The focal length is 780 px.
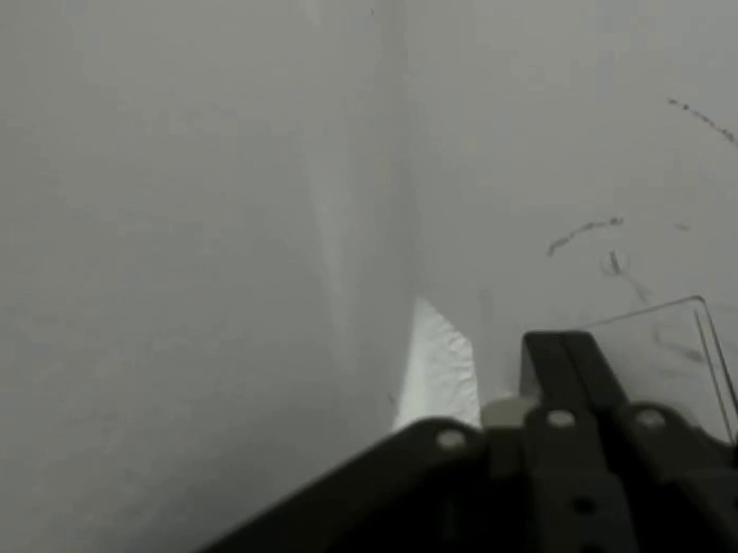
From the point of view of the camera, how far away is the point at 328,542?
0.095 meters

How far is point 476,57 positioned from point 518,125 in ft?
0.120

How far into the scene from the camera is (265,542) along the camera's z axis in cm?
9.6

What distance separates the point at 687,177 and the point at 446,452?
0.111 meters

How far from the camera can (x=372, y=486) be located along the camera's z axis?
0.107m

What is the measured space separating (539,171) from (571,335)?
0.066m

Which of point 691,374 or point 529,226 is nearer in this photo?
point 691,374

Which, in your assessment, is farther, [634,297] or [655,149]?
[655,149]

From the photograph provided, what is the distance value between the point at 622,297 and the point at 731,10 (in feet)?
0.305

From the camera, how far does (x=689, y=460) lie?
112mm

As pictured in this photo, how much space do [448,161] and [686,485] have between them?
0.146 meters

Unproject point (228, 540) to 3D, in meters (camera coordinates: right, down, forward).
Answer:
(-0.017, 0.033, 0.097)

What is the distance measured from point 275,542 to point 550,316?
0.352 ft

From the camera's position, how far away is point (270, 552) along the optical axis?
3.72 inches

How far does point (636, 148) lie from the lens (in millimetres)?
200

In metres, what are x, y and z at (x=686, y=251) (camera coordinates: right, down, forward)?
(0.073, -0.006, 0.177)

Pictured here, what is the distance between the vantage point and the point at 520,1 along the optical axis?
253mm

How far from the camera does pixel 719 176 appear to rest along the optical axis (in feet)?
0.604

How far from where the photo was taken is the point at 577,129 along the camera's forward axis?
213 mm

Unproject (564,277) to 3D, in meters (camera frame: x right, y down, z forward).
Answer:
(0.048, 0.000, 0.189)
